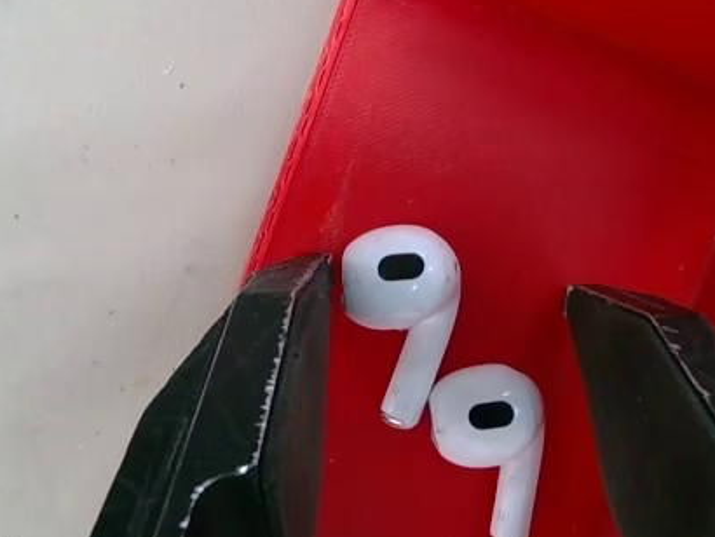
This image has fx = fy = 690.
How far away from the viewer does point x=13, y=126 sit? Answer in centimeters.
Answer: 11.0 centimeters.
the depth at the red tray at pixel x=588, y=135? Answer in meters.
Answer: 0.106 meters.
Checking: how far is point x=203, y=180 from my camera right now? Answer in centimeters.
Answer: 11.0 centimeters.
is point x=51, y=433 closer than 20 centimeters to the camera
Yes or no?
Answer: Yes.
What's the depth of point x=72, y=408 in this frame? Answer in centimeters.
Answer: 11.4 centimeters.
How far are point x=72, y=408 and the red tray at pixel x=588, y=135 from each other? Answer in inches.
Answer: 3.7 inches.
